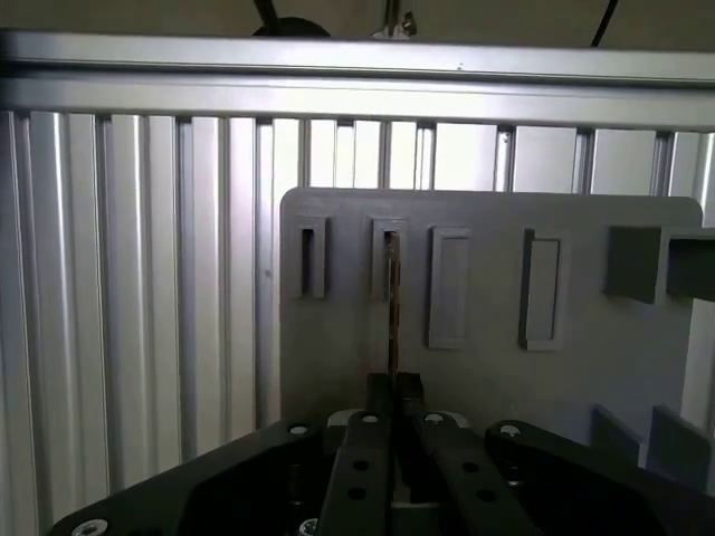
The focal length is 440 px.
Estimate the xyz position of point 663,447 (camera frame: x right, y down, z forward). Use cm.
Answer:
(15.3, 8.7, 21.8)

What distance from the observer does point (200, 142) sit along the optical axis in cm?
21.7

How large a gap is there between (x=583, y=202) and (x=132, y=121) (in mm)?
224

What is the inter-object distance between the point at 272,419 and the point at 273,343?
0.039 metres

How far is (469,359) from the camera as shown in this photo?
8.68 inches

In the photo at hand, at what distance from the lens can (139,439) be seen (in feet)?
0.769

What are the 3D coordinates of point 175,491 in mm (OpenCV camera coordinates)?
(-35, 42, 83)

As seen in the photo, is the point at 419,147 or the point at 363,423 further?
the point at 419,147

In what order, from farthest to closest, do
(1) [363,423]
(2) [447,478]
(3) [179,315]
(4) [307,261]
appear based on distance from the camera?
(3) [179,315] > (4) [307,261] > (1) [363,423] > (2) [447,478]

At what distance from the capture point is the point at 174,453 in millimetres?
235

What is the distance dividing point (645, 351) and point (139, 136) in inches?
10.85

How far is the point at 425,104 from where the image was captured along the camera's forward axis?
0.214 metres

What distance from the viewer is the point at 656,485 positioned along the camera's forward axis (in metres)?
0.086

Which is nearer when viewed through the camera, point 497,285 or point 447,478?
point 447,478

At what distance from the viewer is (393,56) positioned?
0.693 ft

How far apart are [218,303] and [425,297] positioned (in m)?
0.105

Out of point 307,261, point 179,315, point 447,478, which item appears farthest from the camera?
point 179,315

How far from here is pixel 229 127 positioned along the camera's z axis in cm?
21.6

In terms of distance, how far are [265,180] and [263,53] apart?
0.197ft

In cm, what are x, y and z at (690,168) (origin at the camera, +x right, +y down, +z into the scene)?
(16.6, -5.2, 21.8)

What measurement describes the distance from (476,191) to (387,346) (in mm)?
88

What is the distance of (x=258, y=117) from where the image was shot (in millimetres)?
216

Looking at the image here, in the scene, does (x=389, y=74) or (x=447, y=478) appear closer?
(x=447, y=478)
